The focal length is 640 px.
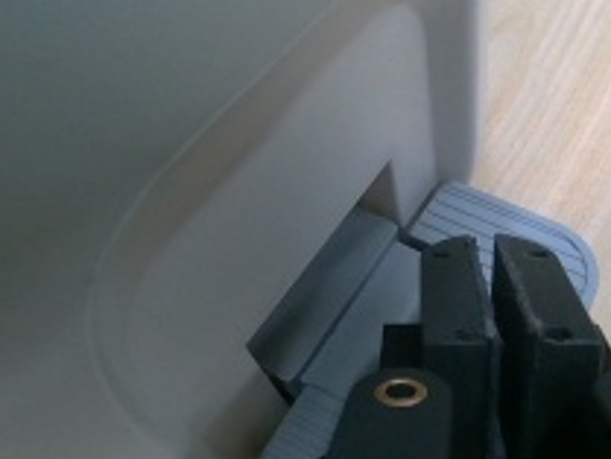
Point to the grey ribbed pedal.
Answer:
[539,238]

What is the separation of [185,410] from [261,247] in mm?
22

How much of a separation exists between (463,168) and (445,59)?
0.04 m

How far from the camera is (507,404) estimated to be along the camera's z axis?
0.08 metres

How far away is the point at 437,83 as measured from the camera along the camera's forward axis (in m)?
0.10

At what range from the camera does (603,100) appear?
15.0cm

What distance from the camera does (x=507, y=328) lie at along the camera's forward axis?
0.08 meters

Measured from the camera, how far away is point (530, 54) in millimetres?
167

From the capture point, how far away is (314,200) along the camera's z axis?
0.09 m

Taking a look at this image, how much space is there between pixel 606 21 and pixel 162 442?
159mm

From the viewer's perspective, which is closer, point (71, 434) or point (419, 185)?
point (71, 434)

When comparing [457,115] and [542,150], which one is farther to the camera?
[542,150]

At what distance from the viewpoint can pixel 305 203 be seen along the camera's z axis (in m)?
0.09

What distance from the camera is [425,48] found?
0.10m

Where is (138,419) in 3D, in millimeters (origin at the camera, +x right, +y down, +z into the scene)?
(-18, 22, 76)

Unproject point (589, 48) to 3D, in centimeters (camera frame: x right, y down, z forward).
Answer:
(7.7, -5.0, 16.3)

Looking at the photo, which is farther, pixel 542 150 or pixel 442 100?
pixel 542 150
